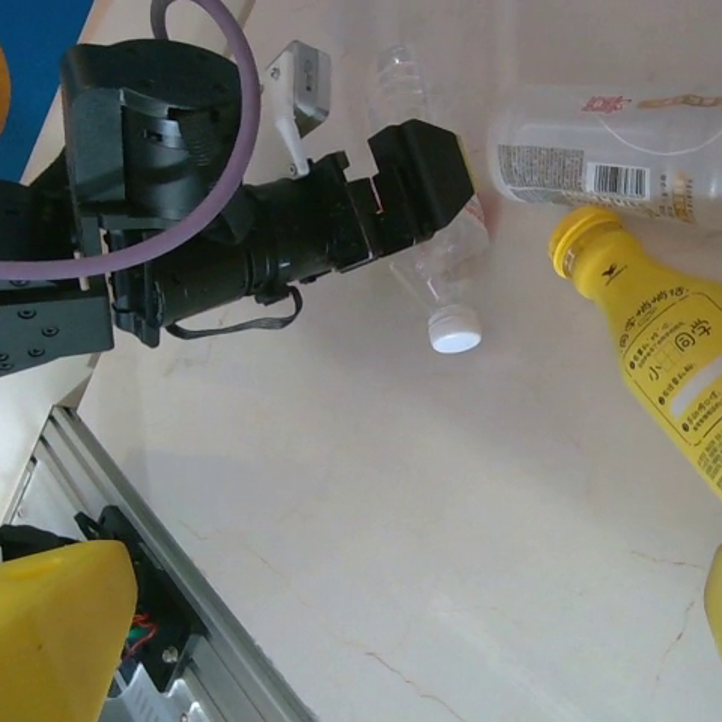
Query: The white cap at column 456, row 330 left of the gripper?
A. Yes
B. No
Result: B.
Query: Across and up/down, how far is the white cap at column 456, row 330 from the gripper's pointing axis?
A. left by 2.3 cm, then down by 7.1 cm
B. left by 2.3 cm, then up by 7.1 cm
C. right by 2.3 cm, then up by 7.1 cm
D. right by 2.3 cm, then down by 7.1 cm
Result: D.
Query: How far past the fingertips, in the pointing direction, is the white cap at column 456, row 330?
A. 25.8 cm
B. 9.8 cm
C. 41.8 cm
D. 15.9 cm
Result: A.
